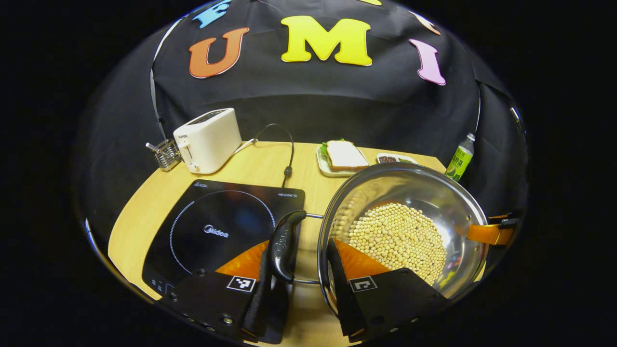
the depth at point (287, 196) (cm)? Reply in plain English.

In camera coordinates, point (287, 196) has a depth of 27 cm.

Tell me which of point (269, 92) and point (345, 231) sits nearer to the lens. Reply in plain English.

Between point (269, 92) and point (345, 231), the one closer to the camera is point (345, 231).

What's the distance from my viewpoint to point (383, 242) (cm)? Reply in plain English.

The depth of point (383, 242) is 18 cm.

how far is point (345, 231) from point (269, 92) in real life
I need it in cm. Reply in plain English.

The distance separating point (269, 92) and point (345, 231) is roughly 56 cm.

